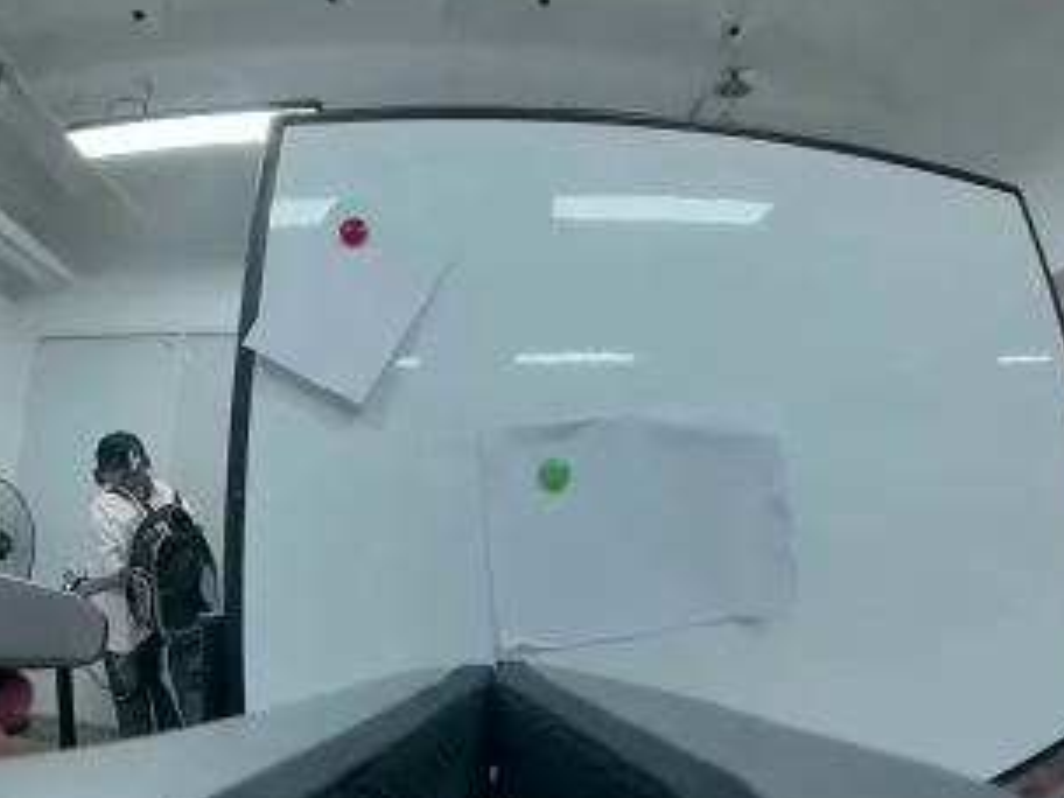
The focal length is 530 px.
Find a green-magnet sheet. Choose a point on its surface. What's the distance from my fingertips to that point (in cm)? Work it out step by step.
Where the fingertips would meet: pixel (463, 645), depth ~ 10.7 cm
Green-magnet sheet: pixel (642, 530), depth ~ 47.5 cm
Forward = object depth - fingertip depth = 47.5 - 10.7 = 36.8 cm
Right of the fingertips ~ 14.3 cm
Down from the fingertips ~ 7.1 cm
Total distance = sqrt(forward**2 + right**2 + down**2) = sqrt(36.8**2 + 14.3**2 + 7.1**2) = 40.1 cm
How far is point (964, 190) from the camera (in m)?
0.625
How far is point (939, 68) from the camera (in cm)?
236.9
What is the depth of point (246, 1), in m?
2.148
